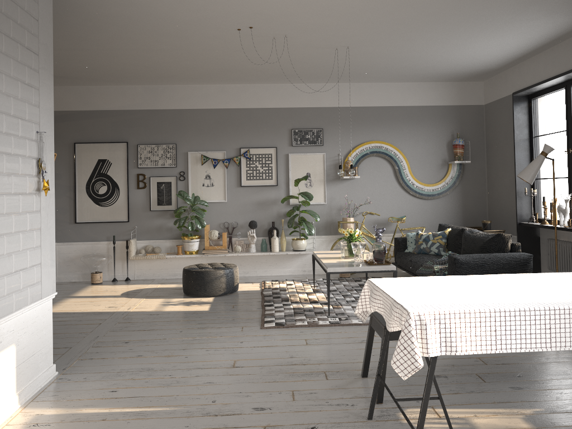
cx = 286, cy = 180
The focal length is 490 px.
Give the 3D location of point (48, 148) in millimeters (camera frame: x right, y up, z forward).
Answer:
(-1701, 229, 3544)

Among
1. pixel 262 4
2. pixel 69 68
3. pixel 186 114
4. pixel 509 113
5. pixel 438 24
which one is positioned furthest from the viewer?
pixel 186 114

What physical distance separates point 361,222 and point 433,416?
5.06m

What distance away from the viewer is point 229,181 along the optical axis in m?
7.71

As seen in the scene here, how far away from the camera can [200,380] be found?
3.42m

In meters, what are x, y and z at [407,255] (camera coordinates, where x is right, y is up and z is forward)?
(1.67, -1.03, 6.80)

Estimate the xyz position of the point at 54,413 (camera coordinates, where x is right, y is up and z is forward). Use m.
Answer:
(-1.38, -1.39, 2.95)

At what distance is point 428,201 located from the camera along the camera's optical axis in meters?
7.86

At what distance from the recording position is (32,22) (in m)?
3.34

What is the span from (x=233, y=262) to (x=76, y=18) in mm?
4253

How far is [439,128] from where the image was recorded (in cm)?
790

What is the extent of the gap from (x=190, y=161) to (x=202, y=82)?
122cm

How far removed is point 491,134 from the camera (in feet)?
25.3

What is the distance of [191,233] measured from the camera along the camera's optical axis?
7.42 metres

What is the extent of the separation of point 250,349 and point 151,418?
1316 millimetres

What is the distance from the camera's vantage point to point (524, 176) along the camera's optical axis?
15.7 feet

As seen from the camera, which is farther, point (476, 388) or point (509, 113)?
point (509, 113)

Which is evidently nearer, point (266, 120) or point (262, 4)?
point (262, 4)

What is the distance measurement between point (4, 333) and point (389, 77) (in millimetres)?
6122

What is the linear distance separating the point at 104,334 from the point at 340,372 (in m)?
2.34

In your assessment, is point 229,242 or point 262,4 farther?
point 229,242

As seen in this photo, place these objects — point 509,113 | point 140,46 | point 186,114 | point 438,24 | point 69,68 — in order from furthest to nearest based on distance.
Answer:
point 186,114, point 509,113, point 69,68, point 140,46, point 438,24

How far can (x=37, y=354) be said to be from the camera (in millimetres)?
3354
